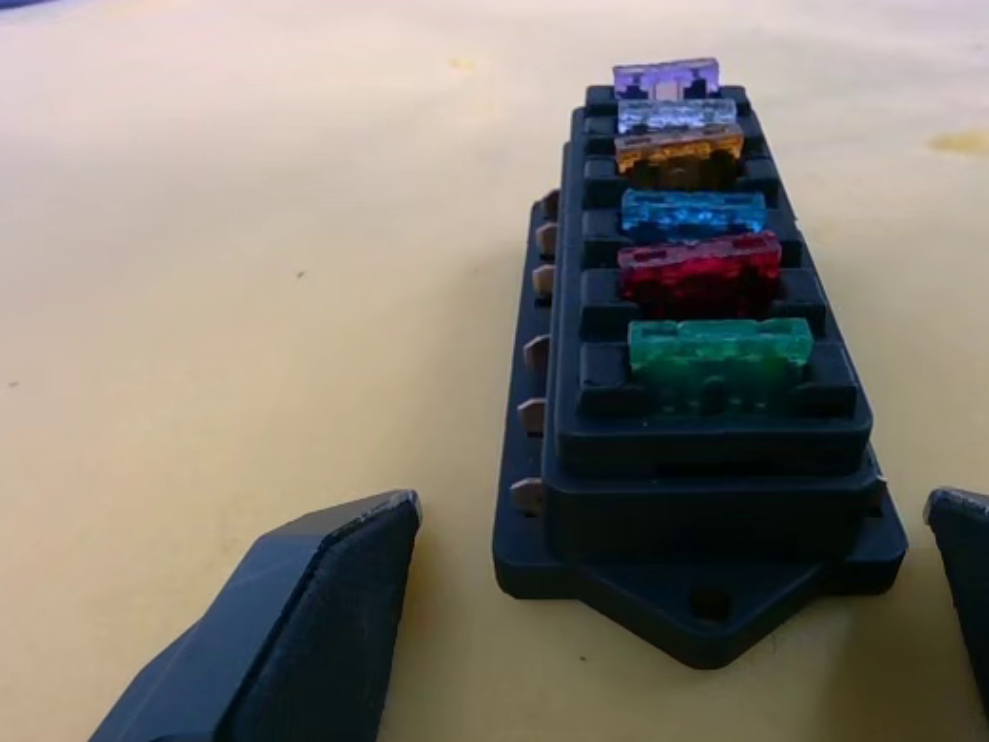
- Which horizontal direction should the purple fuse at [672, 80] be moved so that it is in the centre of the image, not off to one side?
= left
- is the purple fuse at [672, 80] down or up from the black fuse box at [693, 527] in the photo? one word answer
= up
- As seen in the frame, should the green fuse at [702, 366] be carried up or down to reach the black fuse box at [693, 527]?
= down
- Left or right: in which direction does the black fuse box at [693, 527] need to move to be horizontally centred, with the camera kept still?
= left
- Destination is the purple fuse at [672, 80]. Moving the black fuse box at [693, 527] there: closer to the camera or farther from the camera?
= farther
